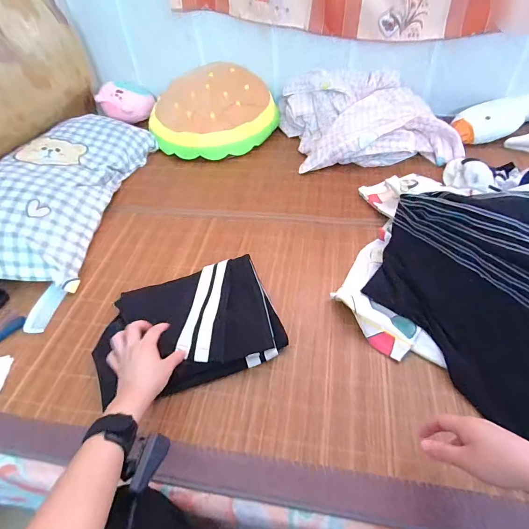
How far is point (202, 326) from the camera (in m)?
0.603
